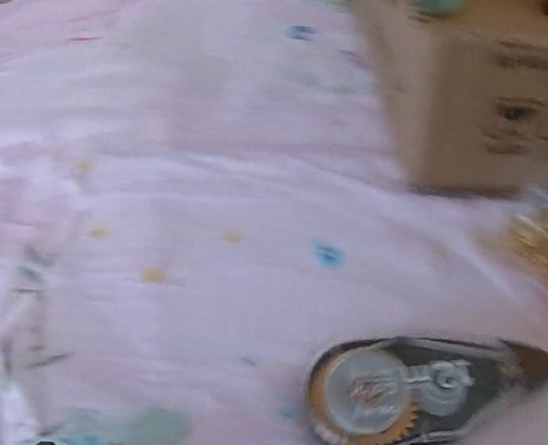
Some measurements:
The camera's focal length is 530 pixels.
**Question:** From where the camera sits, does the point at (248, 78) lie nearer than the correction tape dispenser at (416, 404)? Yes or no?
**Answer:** No

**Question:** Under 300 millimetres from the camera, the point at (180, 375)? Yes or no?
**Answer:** Yes

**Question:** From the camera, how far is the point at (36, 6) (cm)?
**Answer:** Approx. 37.3 centimetres

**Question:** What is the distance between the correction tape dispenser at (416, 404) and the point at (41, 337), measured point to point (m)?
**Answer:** Approx. 0.130 metres

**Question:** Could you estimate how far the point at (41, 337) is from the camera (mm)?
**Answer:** Approx. 171 millimetres

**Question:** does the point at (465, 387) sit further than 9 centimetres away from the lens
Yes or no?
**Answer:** Yes

